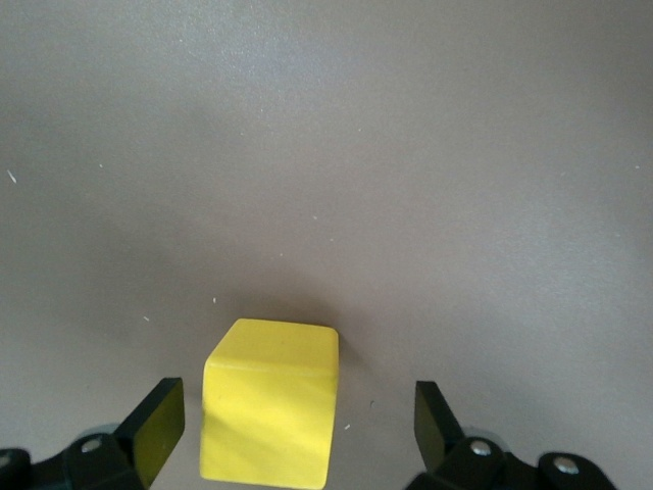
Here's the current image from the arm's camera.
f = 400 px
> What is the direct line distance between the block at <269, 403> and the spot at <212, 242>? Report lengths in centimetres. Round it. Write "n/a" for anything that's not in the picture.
8
